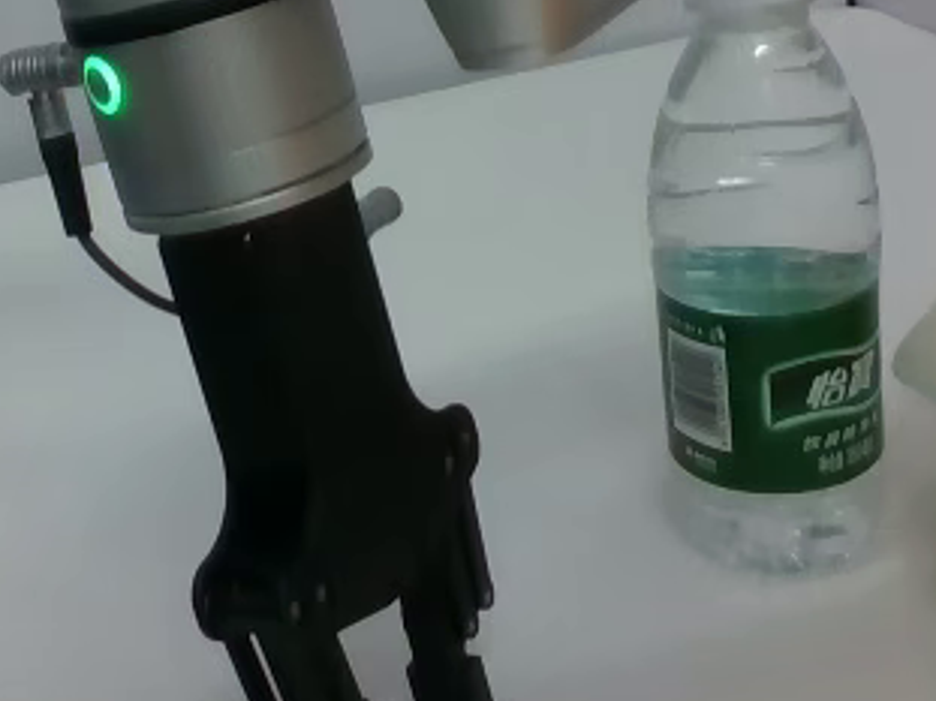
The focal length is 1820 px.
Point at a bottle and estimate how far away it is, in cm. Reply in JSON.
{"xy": [765, 236], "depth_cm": 47.1}
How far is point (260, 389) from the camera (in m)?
0.39
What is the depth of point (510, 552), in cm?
53.5
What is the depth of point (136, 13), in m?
0.37
